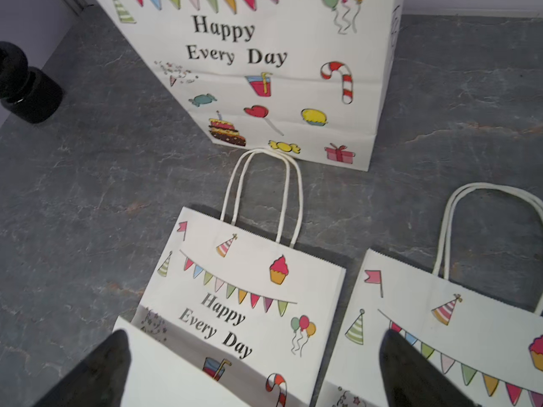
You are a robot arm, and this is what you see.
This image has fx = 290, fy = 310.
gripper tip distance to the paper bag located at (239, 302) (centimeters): 22
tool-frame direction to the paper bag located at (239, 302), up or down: down
